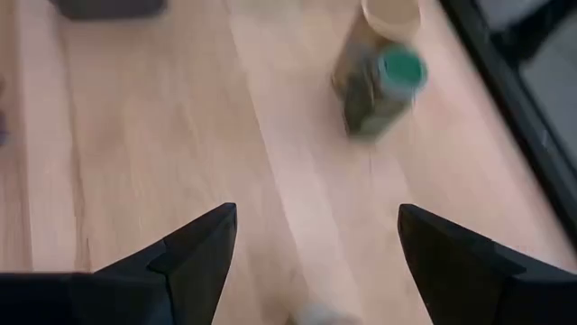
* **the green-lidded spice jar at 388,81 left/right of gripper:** right
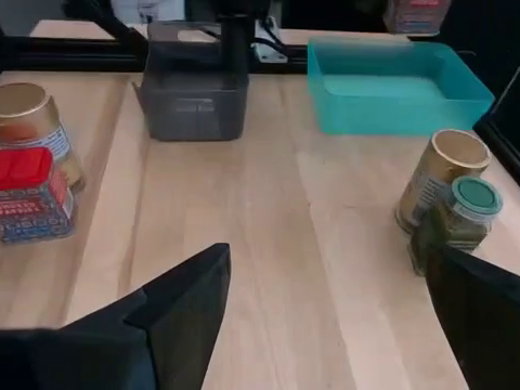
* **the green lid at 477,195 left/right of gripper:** right
